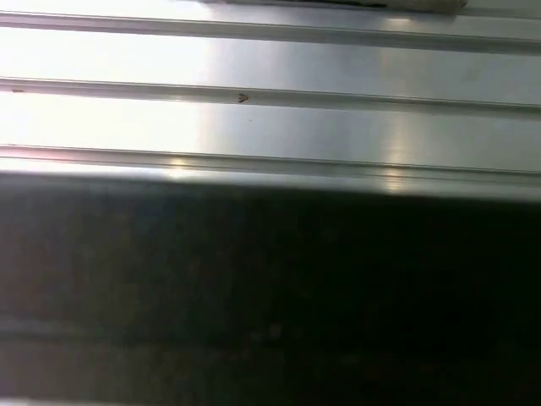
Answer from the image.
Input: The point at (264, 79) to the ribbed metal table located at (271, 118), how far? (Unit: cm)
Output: Straight line: 2.3 cm.
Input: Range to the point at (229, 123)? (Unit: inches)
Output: The point at (229, 123) sits about 7.6 in away.
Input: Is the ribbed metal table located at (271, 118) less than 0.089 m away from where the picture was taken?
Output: no
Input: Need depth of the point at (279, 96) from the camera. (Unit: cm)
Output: It's about 19.7 cm away.
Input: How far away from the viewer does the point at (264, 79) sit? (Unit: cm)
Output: 19.5 cm, roughly.
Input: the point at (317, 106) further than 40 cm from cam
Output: no
